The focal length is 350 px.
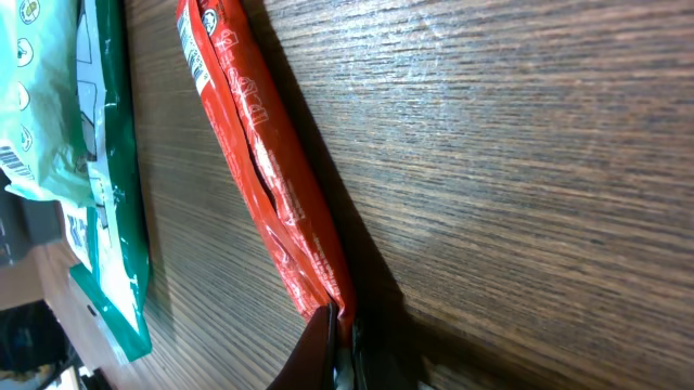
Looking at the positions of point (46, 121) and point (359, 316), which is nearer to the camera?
point (359, 316)

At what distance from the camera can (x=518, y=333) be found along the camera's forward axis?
6.9 centimetres

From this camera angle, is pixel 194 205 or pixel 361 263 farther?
pixel 194 205

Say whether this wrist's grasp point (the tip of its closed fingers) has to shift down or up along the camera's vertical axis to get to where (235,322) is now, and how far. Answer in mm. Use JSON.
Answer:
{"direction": "down", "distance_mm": 20}

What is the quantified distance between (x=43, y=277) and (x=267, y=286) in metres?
0.74

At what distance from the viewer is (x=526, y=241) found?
0.06 metres

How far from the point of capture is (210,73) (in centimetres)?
10.4

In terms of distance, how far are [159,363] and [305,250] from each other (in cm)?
21.8

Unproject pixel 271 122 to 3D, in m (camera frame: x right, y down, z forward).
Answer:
(-0.019, -0.019, 0.093)

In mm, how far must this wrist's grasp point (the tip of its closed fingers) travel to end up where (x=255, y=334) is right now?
62

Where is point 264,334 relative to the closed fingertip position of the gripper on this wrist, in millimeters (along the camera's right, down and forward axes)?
(-31, 20, 42)

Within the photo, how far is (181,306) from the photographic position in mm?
190

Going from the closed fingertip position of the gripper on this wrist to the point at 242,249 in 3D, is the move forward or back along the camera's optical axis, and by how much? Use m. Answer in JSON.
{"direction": "forward", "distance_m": 0.039}

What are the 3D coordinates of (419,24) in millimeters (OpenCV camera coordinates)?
(15, -34, 70)

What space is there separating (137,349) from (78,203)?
0.303 ft

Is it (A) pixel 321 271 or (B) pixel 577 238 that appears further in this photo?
(A) pixel 321 271

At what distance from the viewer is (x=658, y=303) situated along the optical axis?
5.3 cm

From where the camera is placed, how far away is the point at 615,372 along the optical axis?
0.06m

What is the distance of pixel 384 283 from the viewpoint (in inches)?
3.52

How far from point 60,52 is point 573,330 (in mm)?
215

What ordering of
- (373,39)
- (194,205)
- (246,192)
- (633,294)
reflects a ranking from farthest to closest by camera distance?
(194,205) > (246,192) > (373,39) > (633,294)

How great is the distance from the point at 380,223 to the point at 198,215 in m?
0.10

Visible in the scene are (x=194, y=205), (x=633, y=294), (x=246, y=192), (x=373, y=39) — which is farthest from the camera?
(x=194, y=205)

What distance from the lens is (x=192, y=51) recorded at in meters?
0.11

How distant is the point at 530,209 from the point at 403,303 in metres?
0.04

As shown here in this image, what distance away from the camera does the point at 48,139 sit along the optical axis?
16.9cm

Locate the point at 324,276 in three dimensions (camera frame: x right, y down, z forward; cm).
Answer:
(-0.5, 2.1, 9.0)
